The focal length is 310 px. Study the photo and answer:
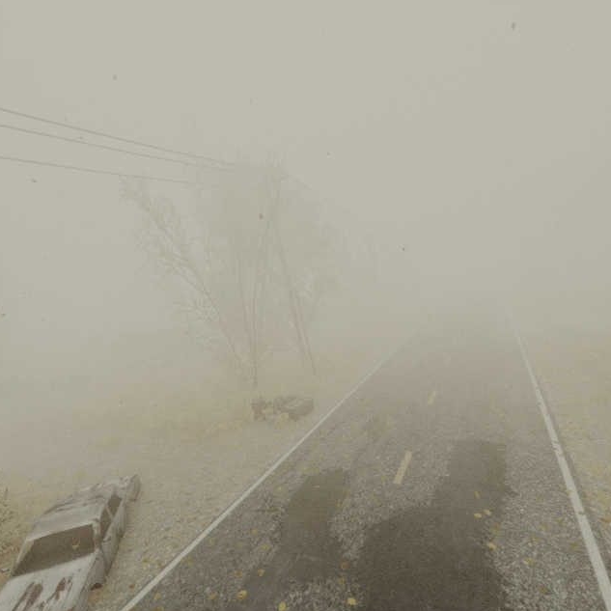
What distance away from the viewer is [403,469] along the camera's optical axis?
832cm

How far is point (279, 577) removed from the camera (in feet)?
18.7

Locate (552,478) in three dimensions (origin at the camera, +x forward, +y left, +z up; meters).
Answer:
(7.49, -5.98, -4.20)

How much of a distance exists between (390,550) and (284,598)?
7.01 ft

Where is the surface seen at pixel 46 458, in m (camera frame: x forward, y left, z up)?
(12.53, 10.57, -6.29)

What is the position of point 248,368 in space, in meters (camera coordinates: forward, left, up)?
(17.05, 3.16, -3.51)

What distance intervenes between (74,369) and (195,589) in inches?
1297

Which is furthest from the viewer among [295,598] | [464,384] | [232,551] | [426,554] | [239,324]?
[239,324]

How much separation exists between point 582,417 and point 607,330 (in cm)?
1469

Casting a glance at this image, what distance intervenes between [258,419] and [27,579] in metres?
7.78

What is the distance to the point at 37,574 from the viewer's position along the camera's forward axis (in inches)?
231

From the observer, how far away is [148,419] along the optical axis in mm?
14185

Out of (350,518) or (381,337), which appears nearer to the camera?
(350,518)

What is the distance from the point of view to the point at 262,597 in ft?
17.6

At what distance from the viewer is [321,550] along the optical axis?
615 cm

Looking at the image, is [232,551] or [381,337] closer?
[232,551]

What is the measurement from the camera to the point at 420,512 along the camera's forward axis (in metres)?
6.82

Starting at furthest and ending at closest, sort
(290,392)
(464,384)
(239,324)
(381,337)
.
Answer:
(381,337)
(239,324)
(290,392)
(464,384)

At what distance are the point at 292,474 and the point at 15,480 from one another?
10.4 m

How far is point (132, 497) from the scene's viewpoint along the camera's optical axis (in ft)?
27.9

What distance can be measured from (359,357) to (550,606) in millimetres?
15218

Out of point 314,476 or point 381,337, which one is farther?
point 381,337

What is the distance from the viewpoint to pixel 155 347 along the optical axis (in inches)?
1223
